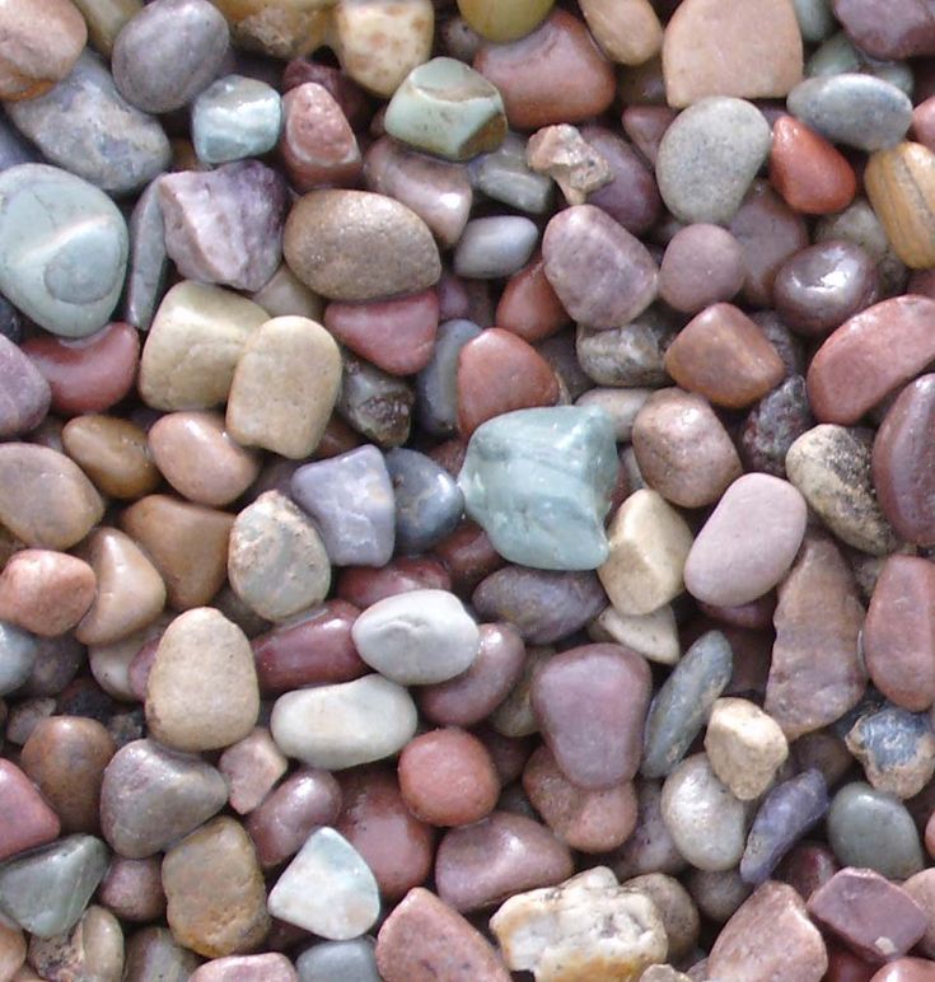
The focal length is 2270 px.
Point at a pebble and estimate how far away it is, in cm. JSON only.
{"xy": [581, 930], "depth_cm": 44.5}
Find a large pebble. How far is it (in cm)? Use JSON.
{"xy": [359, 246], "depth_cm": 46.2}
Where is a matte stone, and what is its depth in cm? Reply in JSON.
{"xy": [94, 130], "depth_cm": 46.4}
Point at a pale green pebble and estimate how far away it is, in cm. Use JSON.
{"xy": [543, 485], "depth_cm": 45.4}
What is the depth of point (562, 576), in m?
0.464
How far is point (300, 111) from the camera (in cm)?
46.3
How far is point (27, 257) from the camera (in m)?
0.457
